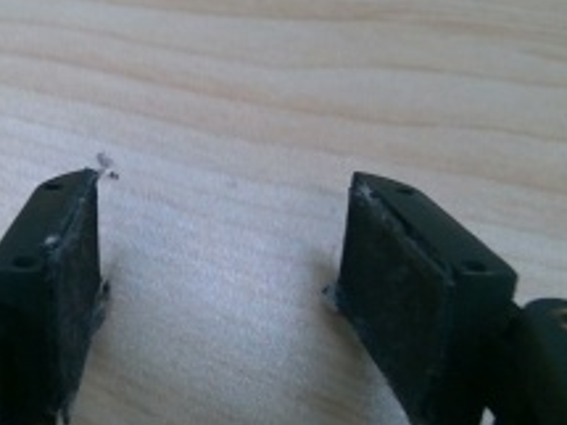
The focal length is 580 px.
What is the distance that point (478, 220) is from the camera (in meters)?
0.124

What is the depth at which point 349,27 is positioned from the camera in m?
0.146

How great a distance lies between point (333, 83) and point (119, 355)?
0.078 meters

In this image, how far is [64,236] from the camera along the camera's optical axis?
0.070 meters

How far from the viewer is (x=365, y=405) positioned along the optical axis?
0.334 feet

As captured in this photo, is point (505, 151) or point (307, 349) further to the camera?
point (505, 151)

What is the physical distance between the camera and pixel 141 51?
132 millimetres

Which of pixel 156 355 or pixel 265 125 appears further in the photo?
pixel 265 125

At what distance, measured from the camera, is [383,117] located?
133 millimetres

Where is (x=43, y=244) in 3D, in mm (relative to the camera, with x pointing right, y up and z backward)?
(-30, -4, -68)

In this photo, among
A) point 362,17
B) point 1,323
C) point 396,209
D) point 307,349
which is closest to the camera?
point 1,323

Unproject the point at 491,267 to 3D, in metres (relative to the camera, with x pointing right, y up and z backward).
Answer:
(0.023, -0.006, -0.072)

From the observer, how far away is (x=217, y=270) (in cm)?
10.9

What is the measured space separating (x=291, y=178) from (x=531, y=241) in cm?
4.8

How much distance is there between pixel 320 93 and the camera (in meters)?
0.134

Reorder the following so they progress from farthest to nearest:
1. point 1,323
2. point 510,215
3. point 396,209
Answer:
point 510,215
point 396,209
point 1,323

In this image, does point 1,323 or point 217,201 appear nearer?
point 1,323

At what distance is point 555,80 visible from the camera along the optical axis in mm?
147

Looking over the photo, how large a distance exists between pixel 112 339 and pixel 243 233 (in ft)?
0.106

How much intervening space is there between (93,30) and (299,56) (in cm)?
5.0

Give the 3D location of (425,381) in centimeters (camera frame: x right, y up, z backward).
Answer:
(1.7, -2.1, -7.5)

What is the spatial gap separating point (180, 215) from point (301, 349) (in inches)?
1.35
